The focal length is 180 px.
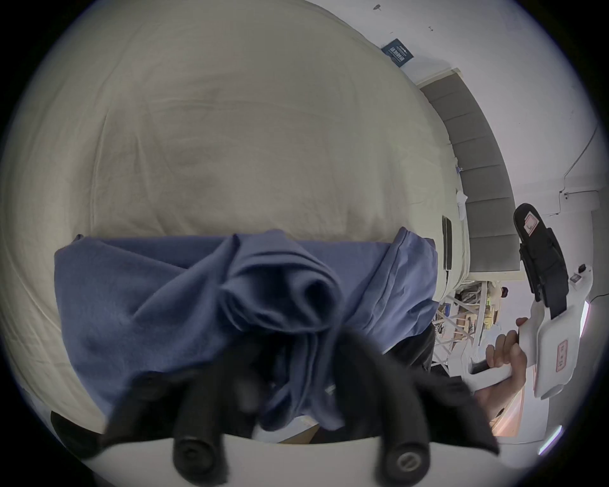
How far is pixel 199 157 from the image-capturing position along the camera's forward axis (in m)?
0.106

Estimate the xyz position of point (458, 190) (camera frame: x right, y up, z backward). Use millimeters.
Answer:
(685, 241, -589)

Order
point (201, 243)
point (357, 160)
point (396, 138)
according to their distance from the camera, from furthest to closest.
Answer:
1. point (396, 138)
2. point (357, 160)
3. point (201, 243)

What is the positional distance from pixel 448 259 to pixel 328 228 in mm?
505

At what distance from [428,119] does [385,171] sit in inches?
24.48

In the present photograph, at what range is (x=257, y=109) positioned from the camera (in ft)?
0.433

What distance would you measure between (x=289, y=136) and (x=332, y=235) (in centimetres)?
10.6

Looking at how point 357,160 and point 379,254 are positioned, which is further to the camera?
point 357,160

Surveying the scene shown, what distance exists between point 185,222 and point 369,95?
37.0cm

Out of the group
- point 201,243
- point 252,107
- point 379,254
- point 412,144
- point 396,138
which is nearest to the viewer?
point 201,243

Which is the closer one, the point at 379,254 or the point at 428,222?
the point at 379,254

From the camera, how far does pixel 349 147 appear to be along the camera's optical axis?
19.9 cm

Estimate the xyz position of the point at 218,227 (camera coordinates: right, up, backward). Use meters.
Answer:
(-0.060, 0.012, -0.117)

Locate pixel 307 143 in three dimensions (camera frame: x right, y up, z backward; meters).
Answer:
(0.003, 0.102, -0.163)

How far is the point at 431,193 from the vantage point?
0.376 metres

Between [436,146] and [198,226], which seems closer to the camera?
[198,226]

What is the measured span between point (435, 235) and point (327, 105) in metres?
0.388

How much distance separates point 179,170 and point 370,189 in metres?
0.210

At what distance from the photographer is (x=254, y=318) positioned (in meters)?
0.085

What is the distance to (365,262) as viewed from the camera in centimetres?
17.1

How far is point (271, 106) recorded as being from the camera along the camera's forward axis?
14.0 cm

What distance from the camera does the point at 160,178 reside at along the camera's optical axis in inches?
3.57

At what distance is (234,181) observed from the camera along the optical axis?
0.403 feet
